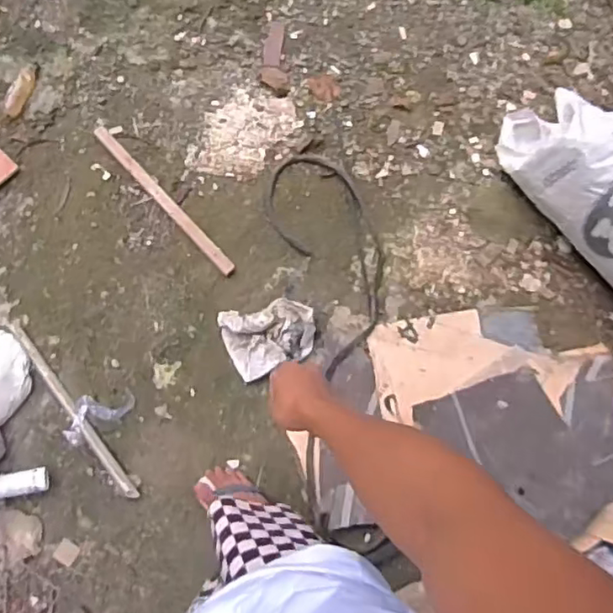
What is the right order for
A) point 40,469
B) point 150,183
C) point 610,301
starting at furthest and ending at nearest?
point 610,301, point 150,183, point 40,469

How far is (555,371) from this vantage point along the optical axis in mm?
1702

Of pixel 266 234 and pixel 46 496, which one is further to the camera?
pixel 266 234

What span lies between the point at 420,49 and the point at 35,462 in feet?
5.467

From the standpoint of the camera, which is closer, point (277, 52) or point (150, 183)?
point (150, 183)

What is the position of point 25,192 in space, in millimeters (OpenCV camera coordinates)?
(-798, -321, 1560)

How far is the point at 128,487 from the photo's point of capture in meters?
1.367

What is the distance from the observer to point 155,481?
1399mm

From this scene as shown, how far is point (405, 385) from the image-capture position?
5.149 feet

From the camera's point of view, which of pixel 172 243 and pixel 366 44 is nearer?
pixel 172 243

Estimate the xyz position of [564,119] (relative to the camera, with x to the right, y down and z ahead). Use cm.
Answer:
(65.3, -49.2, 165.9)

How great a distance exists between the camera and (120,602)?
4.247ft

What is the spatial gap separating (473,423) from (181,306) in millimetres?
793

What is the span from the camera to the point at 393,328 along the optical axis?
1.625 meters

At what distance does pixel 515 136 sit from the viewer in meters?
1.840

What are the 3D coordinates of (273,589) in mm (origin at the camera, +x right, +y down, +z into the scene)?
(-34, 244, 533)

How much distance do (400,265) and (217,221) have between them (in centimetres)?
51.7

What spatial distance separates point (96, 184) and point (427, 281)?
965 millimetres

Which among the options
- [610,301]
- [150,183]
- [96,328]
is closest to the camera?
[96,328]

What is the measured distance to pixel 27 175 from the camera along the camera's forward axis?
157.7cm

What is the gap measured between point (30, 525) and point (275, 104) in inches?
51.48

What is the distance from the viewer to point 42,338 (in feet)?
4.682

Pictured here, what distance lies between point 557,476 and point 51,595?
1.227 metres
